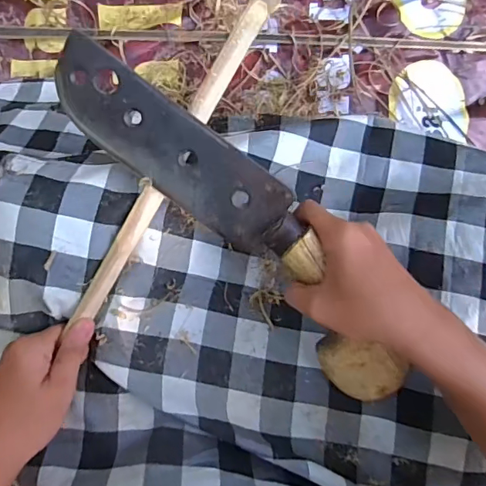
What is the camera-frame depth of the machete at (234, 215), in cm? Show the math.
Opposite edges: (66, 40), (405, 381)
Actual span across the view: about 39.2 cm
Span in the image = sqrt((405 - 66)^2 + (381 - 40)^2) = 481 px
Focal length: about 480 px
Distance = focal length * actual span / span in the image = 480 * 39.2 / 481 = 39.1 cm
